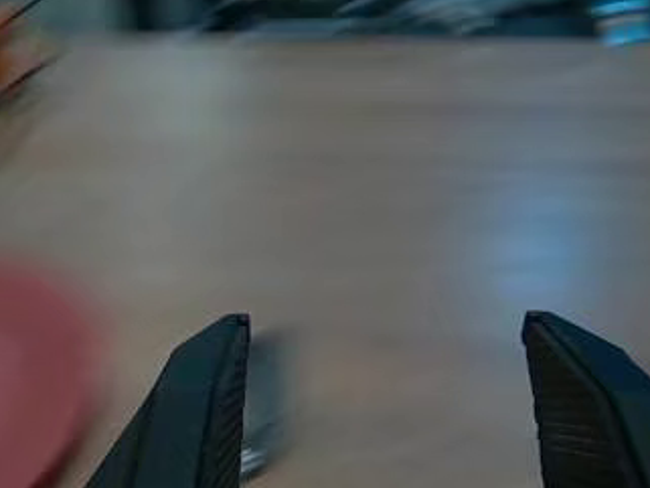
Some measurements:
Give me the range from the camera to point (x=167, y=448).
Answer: 7.8 centimeters.
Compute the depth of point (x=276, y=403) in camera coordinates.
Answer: 32.6 centimeters.
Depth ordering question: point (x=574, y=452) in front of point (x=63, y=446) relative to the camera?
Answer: Yes.
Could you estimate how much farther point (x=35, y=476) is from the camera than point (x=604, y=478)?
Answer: 21.1 centimeters.
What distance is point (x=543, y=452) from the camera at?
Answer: 10.1 centimeters.
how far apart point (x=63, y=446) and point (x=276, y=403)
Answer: 8.2 centimeters.
